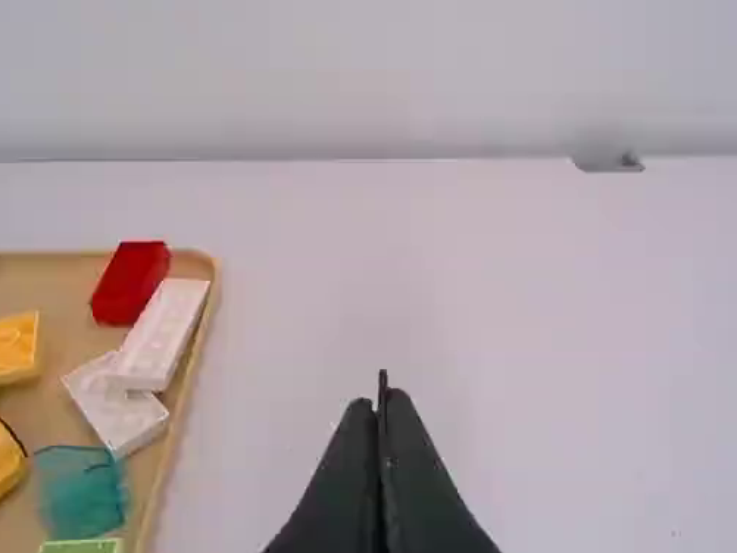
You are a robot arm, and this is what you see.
lateral delta fingertips to the tray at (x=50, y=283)
Report lengths in centimeters. Tell me briefly.
=> 23.1 cm to the left.
Which way is the small yellow block at (x=5, y=350), left or right of the gripper jaws? Answer in a sentence.
=> I'd say left.
How far is the small yellow block at (x=5, y=350) from me, looking through this camera? Report lengths in centimeters. Tell me briefly.
=> Depth: 32.4 cm.
